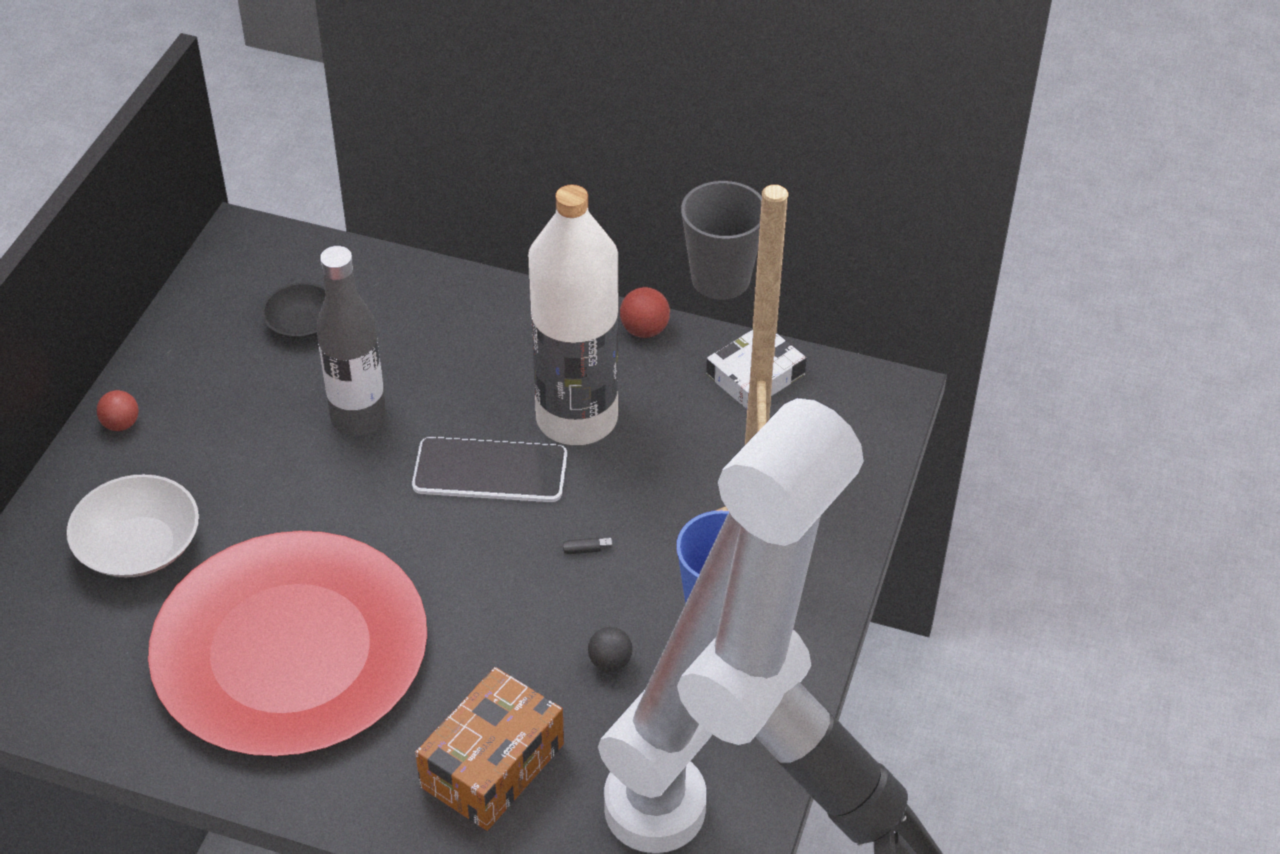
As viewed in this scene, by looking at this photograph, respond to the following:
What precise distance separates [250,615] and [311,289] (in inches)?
17.54

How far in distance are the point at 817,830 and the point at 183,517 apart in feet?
3.86

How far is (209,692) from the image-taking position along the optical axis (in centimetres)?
192.1

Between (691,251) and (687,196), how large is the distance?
52mm

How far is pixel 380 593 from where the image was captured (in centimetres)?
199.7

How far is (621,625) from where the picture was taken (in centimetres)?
198.7

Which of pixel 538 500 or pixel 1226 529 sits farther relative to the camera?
pixel 1226 529

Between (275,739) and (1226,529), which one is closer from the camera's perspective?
(275,739)

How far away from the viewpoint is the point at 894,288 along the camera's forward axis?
2.60 m

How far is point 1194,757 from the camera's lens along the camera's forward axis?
2.94 meters

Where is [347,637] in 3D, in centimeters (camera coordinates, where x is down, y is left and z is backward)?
(20.5, 28.4, -197.0)

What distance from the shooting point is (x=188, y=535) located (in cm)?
203.2

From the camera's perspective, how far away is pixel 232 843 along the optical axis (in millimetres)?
2838

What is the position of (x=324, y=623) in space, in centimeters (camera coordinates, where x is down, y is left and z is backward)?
(19.2, 30.8, -198.1)

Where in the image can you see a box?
(737, 361)

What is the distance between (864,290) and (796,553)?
4.077 ft

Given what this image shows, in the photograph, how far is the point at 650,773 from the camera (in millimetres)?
1722

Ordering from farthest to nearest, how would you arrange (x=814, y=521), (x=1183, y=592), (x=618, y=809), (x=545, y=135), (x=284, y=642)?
(x=1183, y=592) → (x=545, y=135) → (x=284, y=642) → (x=618, y=809) → (x=814, y=521)
